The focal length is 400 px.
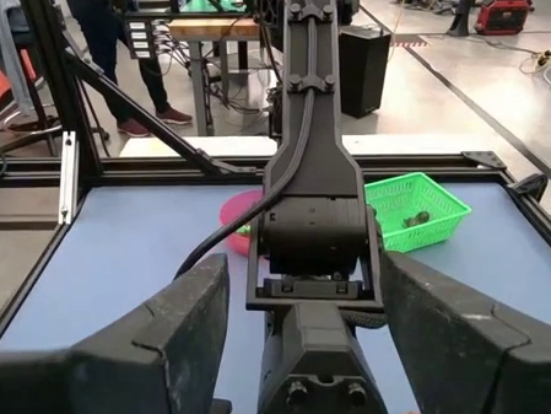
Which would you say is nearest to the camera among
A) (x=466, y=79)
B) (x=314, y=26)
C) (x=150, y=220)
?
(x=314, y=26)

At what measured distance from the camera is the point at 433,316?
0.08 m

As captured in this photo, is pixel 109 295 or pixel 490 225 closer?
pixel 109 295

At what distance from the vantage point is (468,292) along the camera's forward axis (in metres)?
0.08

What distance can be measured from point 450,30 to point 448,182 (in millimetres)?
4742

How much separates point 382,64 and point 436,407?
2.87m

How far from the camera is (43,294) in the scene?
50.3cm

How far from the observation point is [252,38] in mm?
1824

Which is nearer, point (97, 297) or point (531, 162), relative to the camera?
point (97, 297)

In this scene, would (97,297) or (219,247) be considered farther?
(219,247)

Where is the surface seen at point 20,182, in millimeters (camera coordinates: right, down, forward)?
(-458, -44, 699)

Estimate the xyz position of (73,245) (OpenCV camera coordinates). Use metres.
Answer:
(-0.300, 0.056, 0.580)

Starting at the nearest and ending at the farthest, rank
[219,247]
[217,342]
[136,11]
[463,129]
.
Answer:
[217,342], [219,247], [136,11], [463,129]

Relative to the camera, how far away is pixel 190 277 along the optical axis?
0.09m

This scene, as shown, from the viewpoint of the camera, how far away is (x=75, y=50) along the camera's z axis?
588mm

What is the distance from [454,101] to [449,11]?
288.6cm

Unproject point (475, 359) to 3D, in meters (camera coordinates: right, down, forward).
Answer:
(0.033, 0.025, 0.066)

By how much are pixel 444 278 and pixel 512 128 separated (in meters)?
3.08

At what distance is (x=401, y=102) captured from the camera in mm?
3048

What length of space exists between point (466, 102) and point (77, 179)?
305.6 cm

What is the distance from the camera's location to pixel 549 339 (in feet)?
0.20

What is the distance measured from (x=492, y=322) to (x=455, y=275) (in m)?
0.51

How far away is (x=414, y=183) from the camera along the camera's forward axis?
63.0cm
